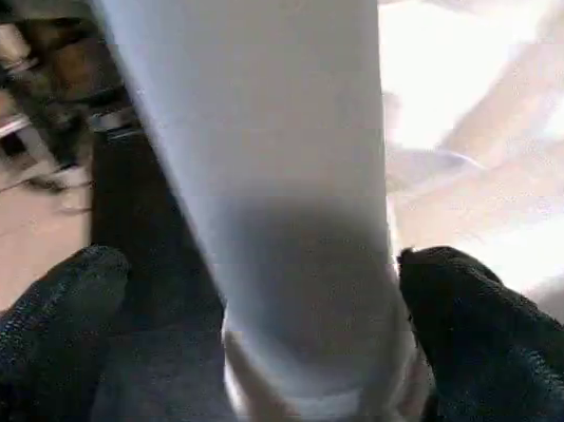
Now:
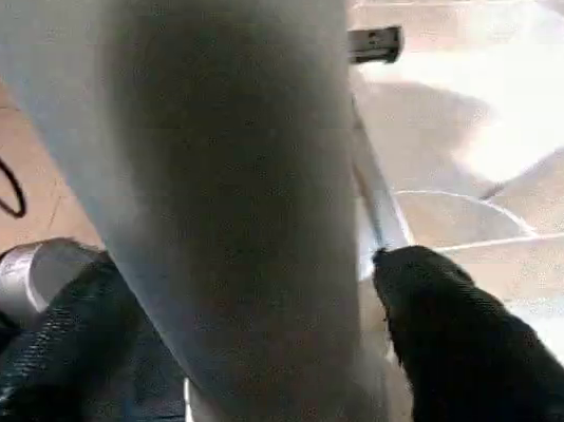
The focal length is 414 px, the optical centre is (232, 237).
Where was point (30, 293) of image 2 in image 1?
out of view
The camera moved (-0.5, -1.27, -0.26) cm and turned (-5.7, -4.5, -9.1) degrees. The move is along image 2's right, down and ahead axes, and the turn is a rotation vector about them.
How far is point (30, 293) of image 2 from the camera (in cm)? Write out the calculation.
Same point in image 1: out of view, so can't triangulate
Depth ≈ 28.7 cm
